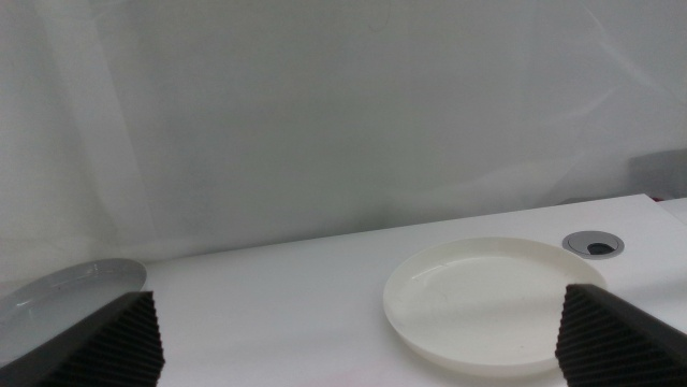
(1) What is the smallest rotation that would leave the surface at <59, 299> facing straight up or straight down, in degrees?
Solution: 2
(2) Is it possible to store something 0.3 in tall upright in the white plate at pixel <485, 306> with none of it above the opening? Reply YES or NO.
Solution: YES
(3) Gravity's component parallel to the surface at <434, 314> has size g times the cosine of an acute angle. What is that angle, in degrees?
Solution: 89
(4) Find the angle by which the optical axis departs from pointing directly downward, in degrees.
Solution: 69
